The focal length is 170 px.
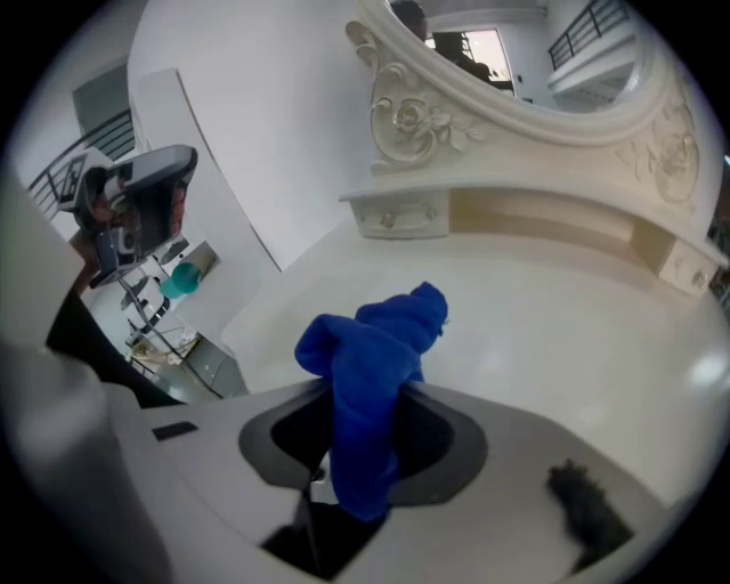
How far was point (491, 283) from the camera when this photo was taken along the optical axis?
16.7cm

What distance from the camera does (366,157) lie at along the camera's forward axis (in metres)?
0.34

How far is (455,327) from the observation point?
0.15 meters

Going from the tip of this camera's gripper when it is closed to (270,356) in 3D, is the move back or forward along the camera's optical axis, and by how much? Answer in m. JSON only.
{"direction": "forward", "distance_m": 0.079}

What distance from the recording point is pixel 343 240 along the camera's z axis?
360 mm

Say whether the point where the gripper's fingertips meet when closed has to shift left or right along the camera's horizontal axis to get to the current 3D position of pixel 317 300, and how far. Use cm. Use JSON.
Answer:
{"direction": "left", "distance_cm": 6.3}

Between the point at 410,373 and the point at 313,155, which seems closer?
the point at 410,373

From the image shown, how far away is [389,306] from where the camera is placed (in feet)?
0.34

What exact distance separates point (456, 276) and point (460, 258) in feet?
0.13

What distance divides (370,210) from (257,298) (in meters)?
0.27

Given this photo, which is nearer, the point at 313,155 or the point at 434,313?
the point at 434,313

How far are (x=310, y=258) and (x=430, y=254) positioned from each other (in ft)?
0.78

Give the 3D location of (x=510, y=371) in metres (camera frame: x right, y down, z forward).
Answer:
(0.111, 0.060, 0.104)

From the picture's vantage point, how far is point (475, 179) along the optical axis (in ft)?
0.54

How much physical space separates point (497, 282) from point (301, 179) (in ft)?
1.95

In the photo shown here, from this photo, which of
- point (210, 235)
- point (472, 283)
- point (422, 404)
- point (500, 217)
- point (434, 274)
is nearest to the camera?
point (422, 404)

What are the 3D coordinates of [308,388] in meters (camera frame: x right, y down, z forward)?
(-0.031, 0.050, 0.082)

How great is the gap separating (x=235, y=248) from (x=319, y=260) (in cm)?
80.2

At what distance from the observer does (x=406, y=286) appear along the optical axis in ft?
0.67

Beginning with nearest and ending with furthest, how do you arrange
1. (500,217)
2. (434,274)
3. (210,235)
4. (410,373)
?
(410,373)
(434,274)
(500,217)
(210,235)

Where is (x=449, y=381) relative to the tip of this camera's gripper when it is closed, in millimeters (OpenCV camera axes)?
(71, 14, 10)

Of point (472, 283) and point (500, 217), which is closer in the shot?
point (472, 283)

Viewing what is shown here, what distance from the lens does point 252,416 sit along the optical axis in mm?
52

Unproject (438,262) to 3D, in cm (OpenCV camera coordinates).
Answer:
(9.5, -4.2, 21.8)

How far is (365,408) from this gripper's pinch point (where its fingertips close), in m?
0.03

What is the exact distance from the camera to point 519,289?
149mm

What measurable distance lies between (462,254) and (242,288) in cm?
106.4
